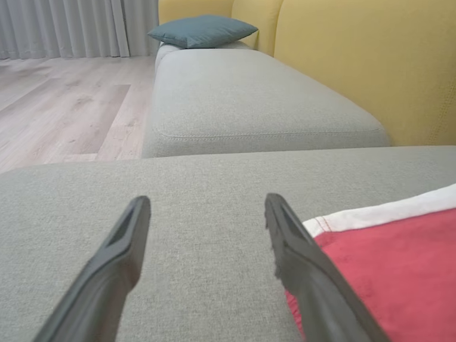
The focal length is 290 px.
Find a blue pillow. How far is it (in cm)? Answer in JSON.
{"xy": [207, 30], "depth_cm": 157.8}
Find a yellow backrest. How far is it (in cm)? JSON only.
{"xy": [446, 41], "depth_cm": 55.0}
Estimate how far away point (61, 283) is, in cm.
23.5
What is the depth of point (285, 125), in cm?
62.6
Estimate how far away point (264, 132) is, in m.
0.615
